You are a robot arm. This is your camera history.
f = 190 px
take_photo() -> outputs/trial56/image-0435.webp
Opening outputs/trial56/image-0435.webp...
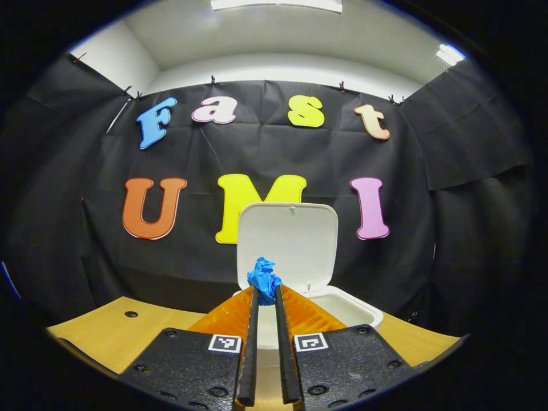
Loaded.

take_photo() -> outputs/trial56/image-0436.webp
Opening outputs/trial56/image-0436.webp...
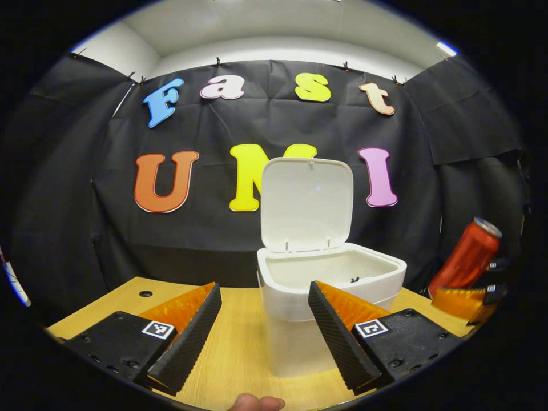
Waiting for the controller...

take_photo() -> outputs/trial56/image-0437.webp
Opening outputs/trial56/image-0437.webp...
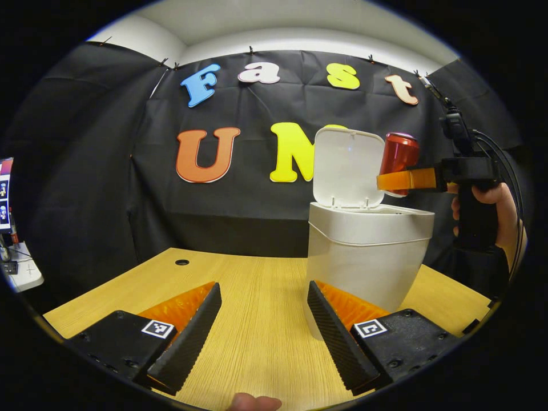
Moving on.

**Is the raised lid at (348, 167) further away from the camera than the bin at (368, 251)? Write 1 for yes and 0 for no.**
1

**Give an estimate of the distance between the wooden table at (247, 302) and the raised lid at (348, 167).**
Roughly 417 mm.

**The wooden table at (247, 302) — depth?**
About 367 mm.

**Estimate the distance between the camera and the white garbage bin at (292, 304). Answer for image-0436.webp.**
151 mm.

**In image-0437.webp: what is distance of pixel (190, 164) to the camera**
Pixel (190, 164) sits about 687 mm away.

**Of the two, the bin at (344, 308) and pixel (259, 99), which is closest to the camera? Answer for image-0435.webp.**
The bin at (344, 308) is closest.

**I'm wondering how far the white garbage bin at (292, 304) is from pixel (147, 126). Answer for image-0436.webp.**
About 936 mm apart.

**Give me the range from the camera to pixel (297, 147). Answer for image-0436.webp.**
674 mm.

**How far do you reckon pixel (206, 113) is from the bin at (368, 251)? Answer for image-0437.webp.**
About 860 mm apart.

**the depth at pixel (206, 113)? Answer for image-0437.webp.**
Maybe 702 mm.

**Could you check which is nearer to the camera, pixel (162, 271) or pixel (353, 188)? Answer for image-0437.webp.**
Should be pixel (353, 188).

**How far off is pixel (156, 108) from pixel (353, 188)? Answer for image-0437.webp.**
It comes to 973 mm.

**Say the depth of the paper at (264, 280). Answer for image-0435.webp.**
Looks like 147 mm.

